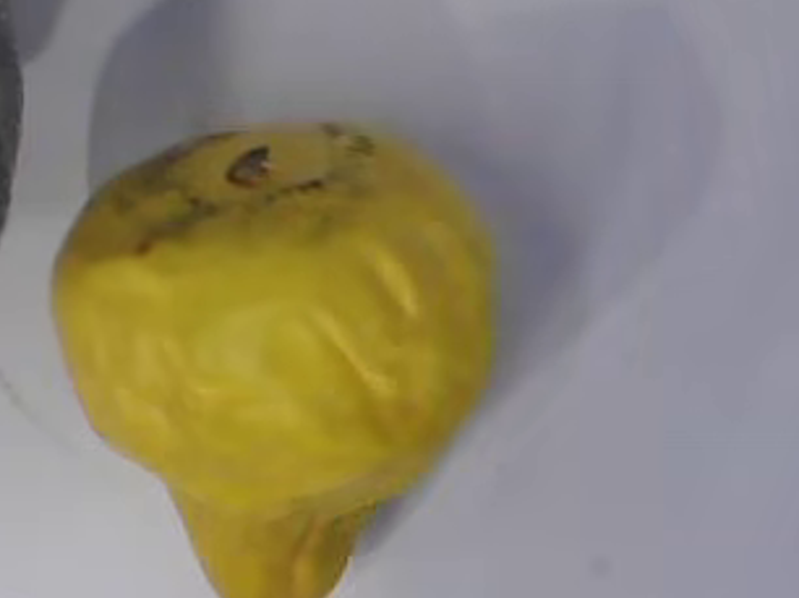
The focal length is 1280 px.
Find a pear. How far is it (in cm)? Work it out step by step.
Position in the image: (278, 346)
Opposite edges: (127, 456), (468, 200)
Apparent span = √((468 - 127)² + (456 - 200)²) = 426 px
Physical span ≈ 6.8 cm
Depth = focal length · physical span / apparent span = 1280 · 6.8 / 426 = 20.4 cm
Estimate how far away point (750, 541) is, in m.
0.257
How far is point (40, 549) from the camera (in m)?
0.279
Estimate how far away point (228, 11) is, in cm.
25.9
